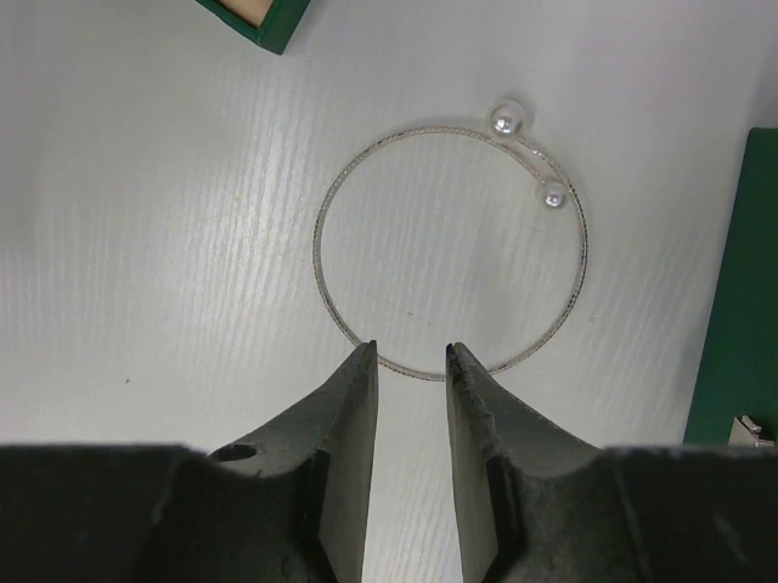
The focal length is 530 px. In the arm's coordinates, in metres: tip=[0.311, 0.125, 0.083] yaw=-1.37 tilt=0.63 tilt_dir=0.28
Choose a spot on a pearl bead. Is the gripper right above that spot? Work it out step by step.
Pearl bead: pixel (506, 118)
Spot straight below the gripper: (421, 286)
Offset right in the image ~ 0.032 m
Offset up in the image ~ 0.067 m
Image right, in the arm's axes = (cos(yaw), sin(yaw)) = (cos(-1.37), sin(-1.37)) = (0.199, -0.980)
Image up, in the arm's axes = (-sin(yaw), cos(yaw)) = (0.980, 0.199)
Move = offset right * image right + offset up * image up = 0.032 * (0.199, -0.980) + 0.067 * (0.980, 0.199) = (0.072, -0.018) m
Target = tip + move = (0.311, 0.125) + (0.072, -0.018) = (0.383, 0.107) m
Length of the move = sqrt(0.072**2 + (-0.018)**2) = 0.074 m
Lined up (within 0.02 m)? 0.074 >= 0.02, so no
